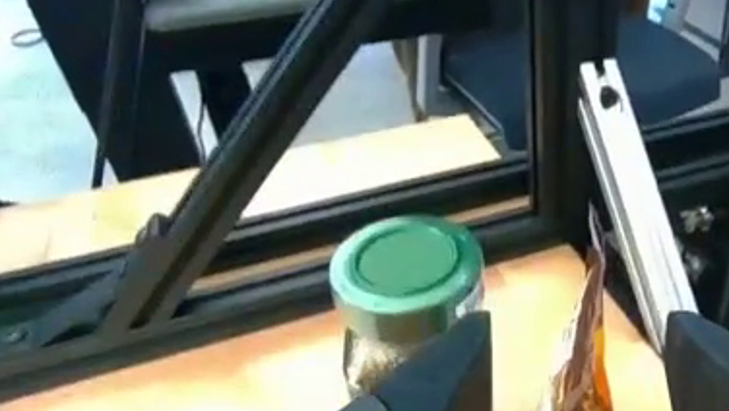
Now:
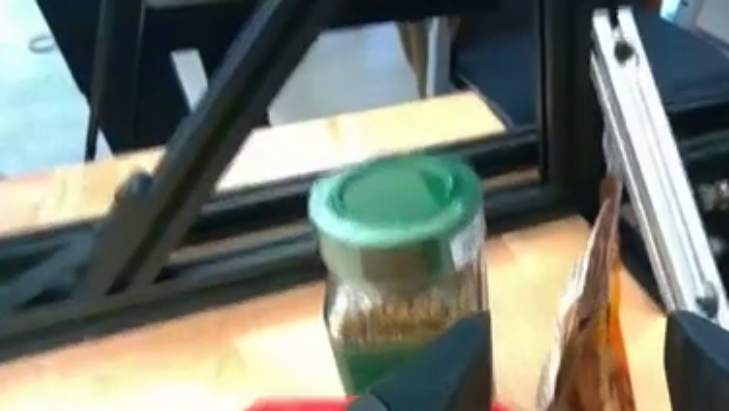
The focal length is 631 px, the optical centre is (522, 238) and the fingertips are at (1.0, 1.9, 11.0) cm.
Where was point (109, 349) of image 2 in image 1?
[131, 382]
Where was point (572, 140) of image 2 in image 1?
[561, 171]
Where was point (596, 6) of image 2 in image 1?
[584, 56]
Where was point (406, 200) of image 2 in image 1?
[415, 271]
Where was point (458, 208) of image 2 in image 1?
[462, 275]
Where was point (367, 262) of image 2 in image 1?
[381, 326]
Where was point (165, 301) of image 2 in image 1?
[184, 333]
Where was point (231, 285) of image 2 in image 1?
[246, 317]
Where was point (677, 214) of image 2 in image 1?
[658, 247]
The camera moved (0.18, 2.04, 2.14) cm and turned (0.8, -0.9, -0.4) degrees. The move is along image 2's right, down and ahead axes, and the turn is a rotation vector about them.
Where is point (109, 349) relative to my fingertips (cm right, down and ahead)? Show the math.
Same point in image 1: (131, 382)
Lens distortion: small
Without the rotation = (131, 382) rotated by (-0.8, 0.9, 0.4) degrees = (142, 387)
Parallax in y = 387 − 349 = 38 px
Pixels from centre = 387 − 238 = 149 px
Depth = (focal length × move down − pixels from centre × move ahead) / parallax = (631 × 2.04 − 149 × 2.14) / 38 = (1287.24 − 318.86) / 38 = 968.38 / 38 = 25.5 cm
Right of the camera ≈ -16.9 cm
Down from the camera ≈ 4.6 cm
From the fingertips = (right, down, depth) − fingertips = (-16.9, 4.6, 25.5) − (1.0, 1.9, 11.0) = (-17.9, 2.7, 14.5) cm
Is that point where the fingertips would close? no
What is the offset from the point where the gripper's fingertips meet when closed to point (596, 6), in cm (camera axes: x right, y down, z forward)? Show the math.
Same point in image 1: (584, 56)
Lens distortion: small
Without the rotation = (584, 56) rotated by (-0.8, 0.9, 0.4) degrees = (595, 66)
Parallax in y = 66 − 6 = 60 px
Pixels from centre = 66 − 238 = -172 px
Depth = (focal length × move down − pixels from centre × move ahead) / parallax = (631 × 2.04 − (-172) × 2.14) / 60 = (1287.24 − (-368.08)) / 60 = 1655.32 / 60 = 27.6 cm
Right of the camera = (x − centre x) × depth / focal length = (596 − 522) × 27.6 / 631 = 3.2 cm
Down from the camera = (y − centre y) × depth / focal length = (6 − 238) × 27.6 / 631 = -10.1 cm
From the fingertips = (right, down, depth) − fingertips = (3.2, -10.1, 27.6) − (1.0, 1.9, 11.0) = (2.2, -12.0, 16.6) cm
Is that point where the fingertips would close? no
